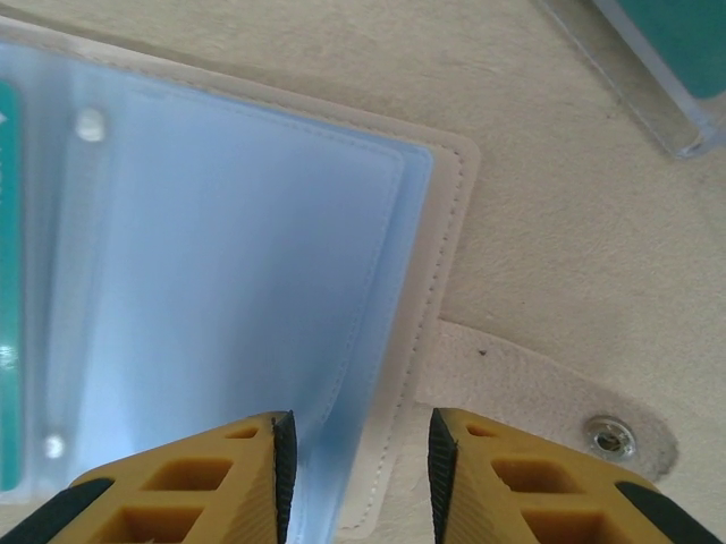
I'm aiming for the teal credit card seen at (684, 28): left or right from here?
right
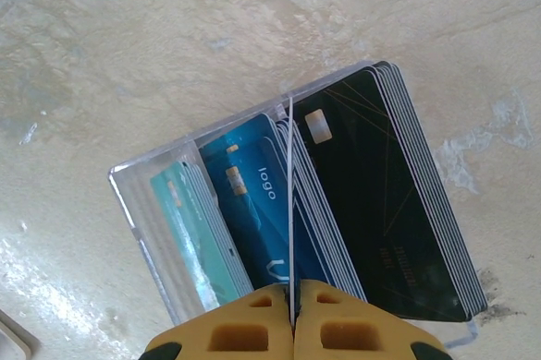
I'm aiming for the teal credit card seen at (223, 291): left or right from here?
left
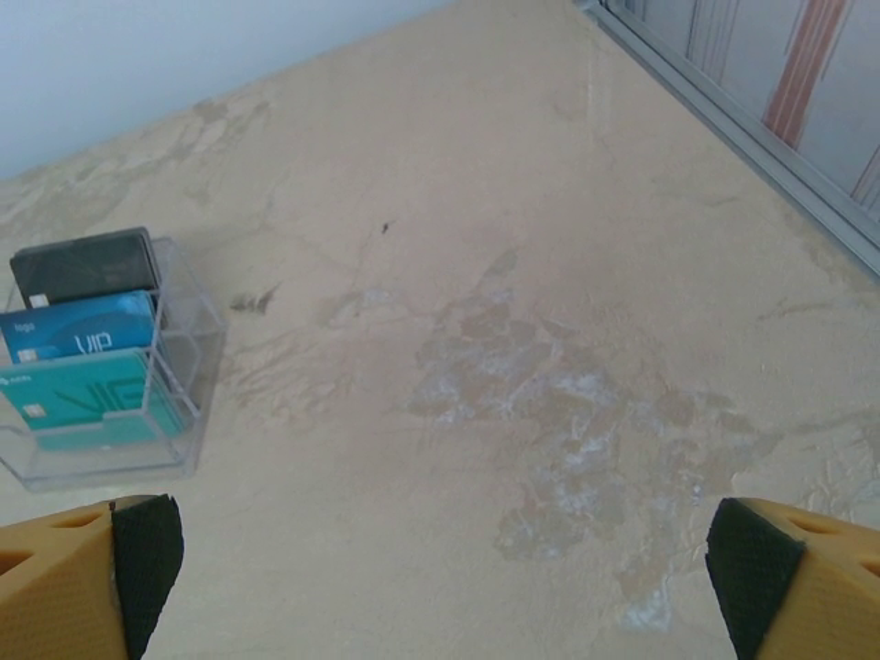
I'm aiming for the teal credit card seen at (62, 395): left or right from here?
left
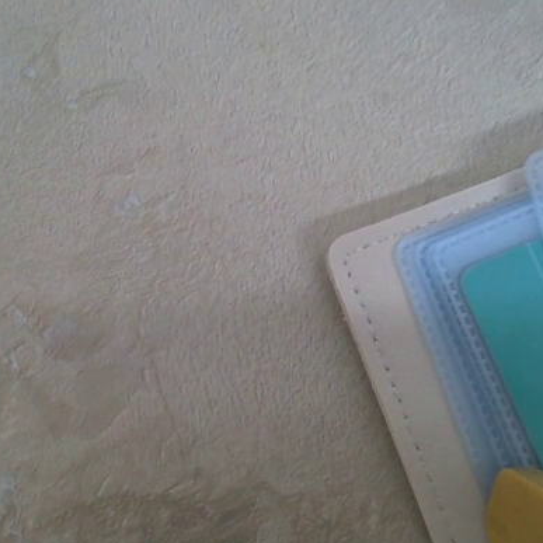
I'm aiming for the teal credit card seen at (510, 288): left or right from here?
right
